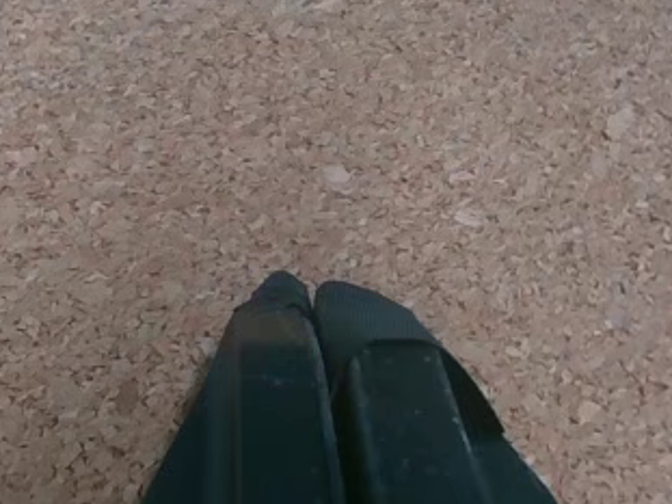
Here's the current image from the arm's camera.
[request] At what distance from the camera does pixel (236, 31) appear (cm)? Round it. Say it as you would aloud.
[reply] Thirteen centimetres
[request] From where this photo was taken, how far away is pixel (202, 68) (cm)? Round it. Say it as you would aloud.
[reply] Thirteen centimetres
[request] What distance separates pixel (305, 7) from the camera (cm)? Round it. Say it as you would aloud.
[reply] Fourteen centimetres
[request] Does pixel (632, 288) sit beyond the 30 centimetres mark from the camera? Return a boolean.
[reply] False
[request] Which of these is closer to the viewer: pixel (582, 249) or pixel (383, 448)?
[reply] Pixel (383, 448)
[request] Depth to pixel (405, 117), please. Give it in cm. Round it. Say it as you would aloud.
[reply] Thirteen centimetres
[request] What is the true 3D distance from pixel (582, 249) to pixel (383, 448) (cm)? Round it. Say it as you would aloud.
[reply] Six centimetres
